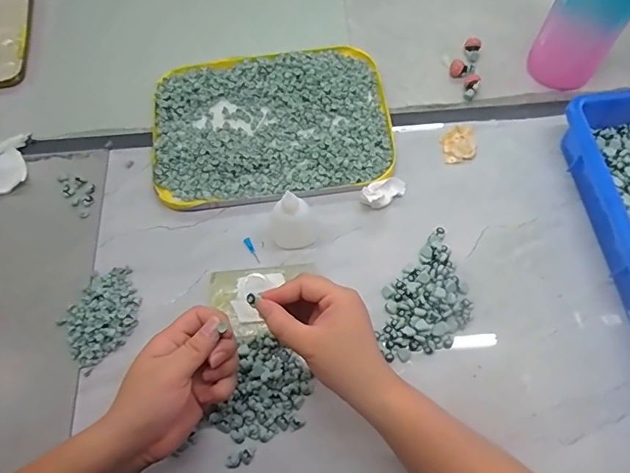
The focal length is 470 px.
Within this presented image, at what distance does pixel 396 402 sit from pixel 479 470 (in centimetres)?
7.4

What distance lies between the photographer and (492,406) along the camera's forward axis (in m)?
0.42

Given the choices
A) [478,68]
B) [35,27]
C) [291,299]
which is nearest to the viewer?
[291,299]

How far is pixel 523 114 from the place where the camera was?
567 millimetres

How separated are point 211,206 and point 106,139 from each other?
0.18 metres

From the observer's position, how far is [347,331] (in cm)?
35.5

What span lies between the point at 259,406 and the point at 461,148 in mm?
357

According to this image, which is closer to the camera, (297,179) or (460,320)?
(460,320)

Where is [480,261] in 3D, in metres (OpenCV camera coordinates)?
(0.173, 0.027, 0.490)

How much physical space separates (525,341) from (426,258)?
12.2cm

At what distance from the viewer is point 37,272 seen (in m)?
0.49

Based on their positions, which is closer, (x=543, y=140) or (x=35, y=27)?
(x=543, y=140)

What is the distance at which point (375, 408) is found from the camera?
13.63 inches

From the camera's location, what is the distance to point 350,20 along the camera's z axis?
2.100 ft

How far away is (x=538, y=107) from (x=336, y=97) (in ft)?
0.81

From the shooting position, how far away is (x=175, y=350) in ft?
1.18

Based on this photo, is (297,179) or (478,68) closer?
(297,179)

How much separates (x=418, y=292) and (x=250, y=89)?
325 mm

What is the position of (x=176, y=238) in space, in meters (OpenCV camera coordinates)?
(-0.152, 0.002, 0.514)

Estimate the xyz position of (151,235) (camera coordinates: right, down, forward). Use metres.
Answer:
(-0.180, -0.001, 0.516)

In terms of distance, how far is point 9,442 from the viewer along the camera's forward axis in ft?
1.40

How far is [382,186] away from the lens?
517 millimetres

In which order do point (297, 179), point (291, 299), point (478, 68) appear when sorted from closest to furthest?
1. point (291, 299)
2. point (297, 179)
3. point (478, 68)
